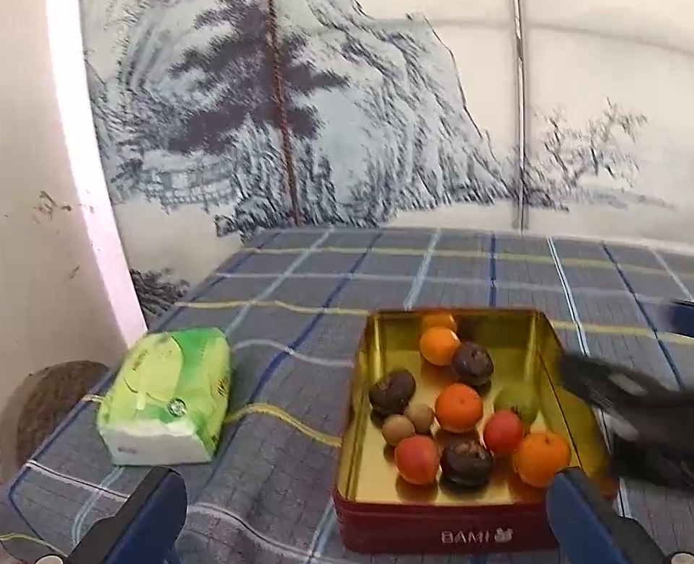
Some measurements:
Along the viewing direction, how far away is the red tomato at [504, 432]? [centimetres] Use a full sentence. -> The red tomato at [504, 432] appears at a camera distance of 28.8 cm.
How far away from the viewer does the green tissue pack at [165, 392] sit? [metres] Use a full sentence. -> The green tissue pack at [165, 392] has a depth from the camera of 0.331 m.
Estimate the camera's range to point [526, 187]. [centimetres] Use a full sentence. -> Seen from the camera, point [526, 187] lies at a depth of 89.1 cm.
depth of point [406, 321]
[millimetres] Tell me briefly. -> Point [406, 321] lies at roughly 435 mm from the camera.
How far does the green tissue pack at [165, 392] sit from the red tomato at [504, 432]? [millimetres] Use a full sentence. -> Measured in 3D, the distance from the red tomato at [504, 432] to the green tissue pack at [165, 392] is 265 mm.
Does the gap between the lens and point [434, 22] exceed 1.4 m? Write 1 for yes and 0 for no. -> 0
